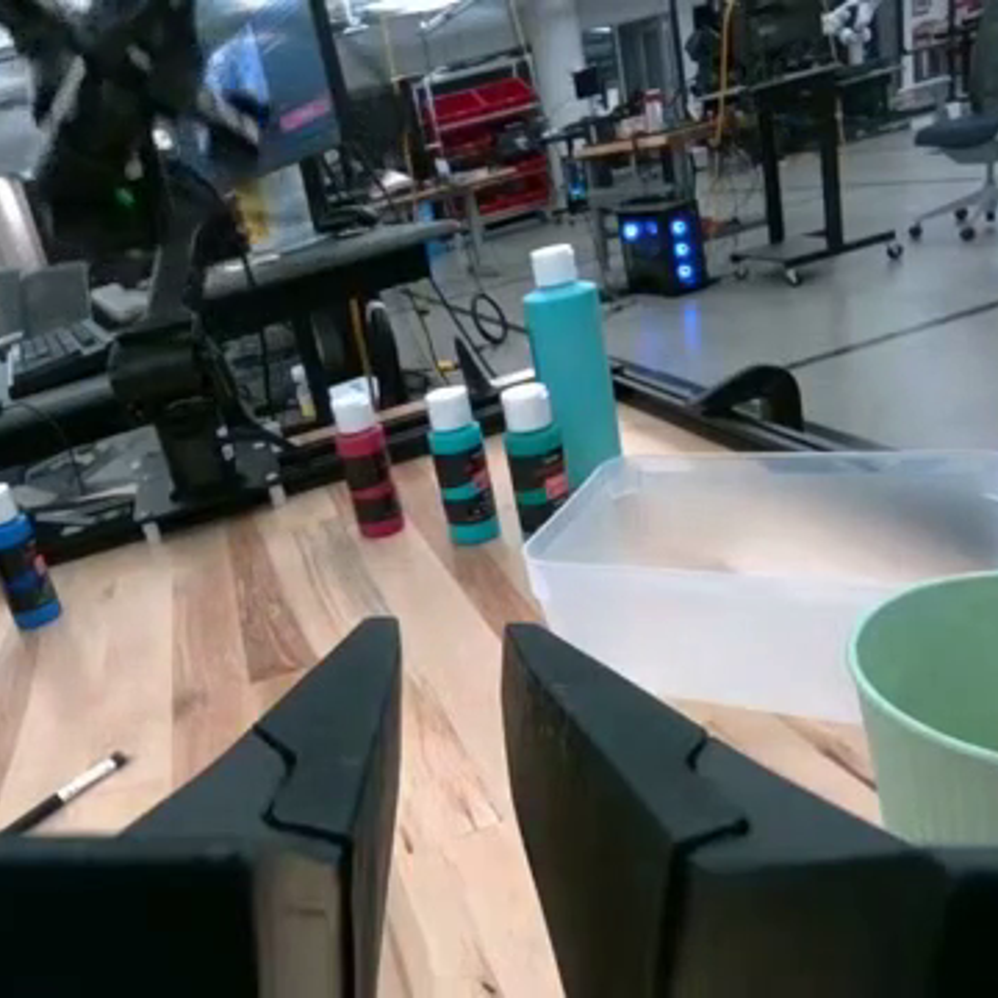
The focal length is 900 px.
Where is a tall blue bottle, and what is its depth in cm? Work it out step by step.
Pixel: (564, 309)
Opposite edges: (535, 372), (606, 360)
Span in the image = √((606 - 535)² + (372 - 360)²) = 72 px
Actual span ≈ 4.3 cm
Distance = focal length · actual span / span in the image = 900 · 4.3 / 72 = 53.8 cm
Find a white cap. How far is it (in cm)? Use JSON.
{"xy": [525, 400], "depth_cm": 53.1}
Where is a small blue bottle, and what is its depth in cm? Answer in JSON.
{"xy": [9, 536], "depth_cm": 60.9}
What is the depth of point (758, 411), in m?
0.665
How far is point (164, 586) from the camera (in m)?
0.647
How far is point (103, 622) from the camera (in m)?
0.609
